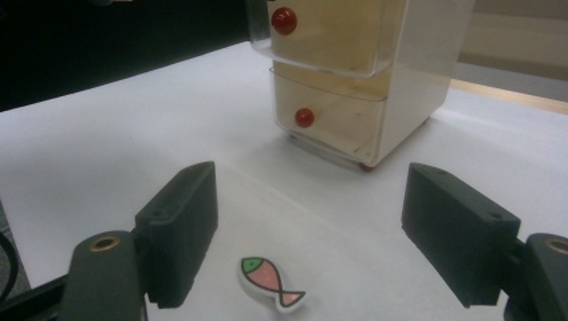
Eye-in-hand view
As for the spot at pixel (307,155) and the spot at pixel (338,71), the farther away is the spot at pixel (307,155).
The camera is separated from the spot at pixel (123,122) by 15.0 in.
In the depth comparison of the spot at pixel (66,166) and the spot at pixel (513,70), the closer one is the spot at pixel (66,166).
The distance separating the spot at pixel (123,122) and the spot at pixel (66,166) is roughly 3.8 in.
